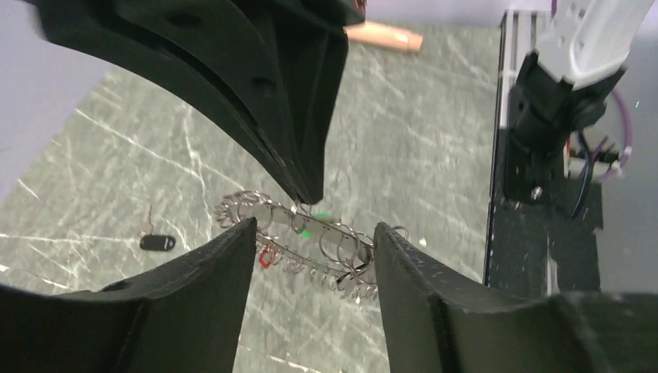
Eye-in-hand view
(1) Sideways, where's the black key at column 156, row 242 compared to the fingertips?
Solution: 22.6 cm left
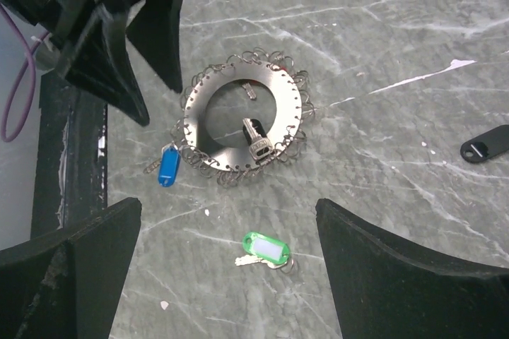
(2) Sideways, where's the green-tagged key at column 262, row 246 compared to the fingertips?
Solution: 3.0 cm right
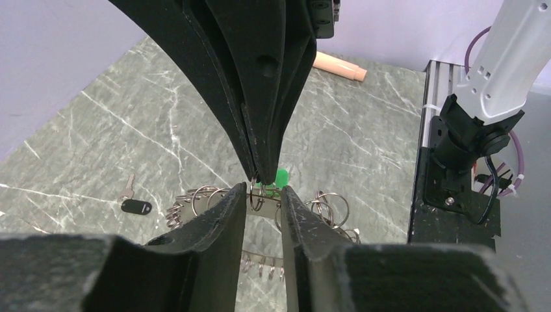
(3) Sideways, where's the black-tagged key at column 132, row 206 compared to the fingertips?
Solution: 22.3 cm left
